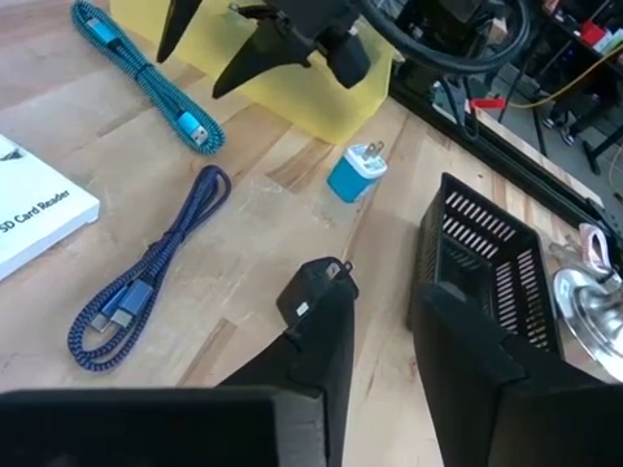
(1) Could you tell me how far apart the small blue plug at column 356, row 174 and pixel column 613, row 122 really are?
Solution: Around 417.1 cm.
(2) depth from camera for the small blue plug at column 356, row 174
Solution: Depth: 34.7 cm.
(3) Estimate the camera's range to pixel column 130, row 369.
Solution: Estimated at 21.0 cm.
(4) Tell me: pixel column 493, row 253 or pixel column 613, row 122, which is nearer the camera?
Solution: Looks like pixel column 493, row 253.
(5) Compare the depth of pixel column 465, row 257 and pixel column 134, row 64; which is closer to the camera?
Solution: Going with pixel column 134, row 64.
